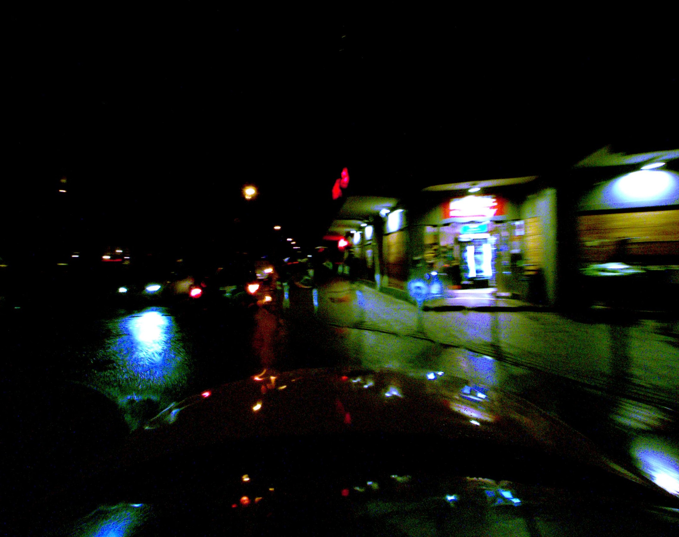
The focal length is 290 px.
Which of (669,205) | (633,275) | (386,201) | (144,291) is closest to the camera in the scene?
(633,275)

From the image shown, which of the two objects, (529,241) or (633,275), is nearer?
(633,275)

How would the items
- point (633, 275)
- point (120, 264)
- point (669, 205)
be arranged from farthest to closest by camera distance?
point (120, 264) → point (669, 205) → point (633, 275)

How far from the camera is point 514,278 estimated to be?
27.4 feet

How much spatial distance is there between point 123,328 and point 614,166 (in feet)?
41.1

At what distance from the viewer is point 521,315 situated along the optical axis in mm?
6829

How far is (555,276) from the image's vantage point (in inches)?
275

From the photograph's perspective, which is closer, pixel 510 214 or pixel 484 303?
pixel 484 303

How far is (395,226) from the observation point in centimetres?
1042

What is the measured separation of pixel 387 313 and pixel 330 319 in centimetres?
158

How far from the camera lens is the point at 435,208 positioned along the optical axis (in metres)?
8.83

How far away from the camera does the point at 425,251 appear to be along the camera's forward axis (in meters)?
8.98

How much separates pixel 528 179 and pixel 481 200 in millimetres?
1289

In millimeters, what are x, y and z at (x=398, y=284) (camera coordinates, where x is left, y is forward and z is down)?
(-2180, 10364, 559)

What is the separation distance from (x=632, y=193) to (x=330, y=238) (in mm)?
20858

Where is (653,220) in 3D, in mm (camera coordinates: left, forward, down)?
(-7273, 6379, -1086)

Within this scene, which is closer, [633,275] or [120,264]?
[633,275]

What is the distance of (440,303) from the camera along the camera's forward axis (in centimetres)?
863

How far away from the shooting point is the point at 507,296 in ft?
27.3

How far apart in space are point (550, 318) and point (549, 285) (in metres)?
1.25

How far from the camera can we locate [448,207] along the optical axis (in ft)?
28.6

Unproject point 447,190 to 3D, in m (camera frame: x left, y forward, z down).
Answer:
(-3.37, 8.66, -2.36)

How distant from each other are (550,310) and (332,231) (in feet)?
48.0
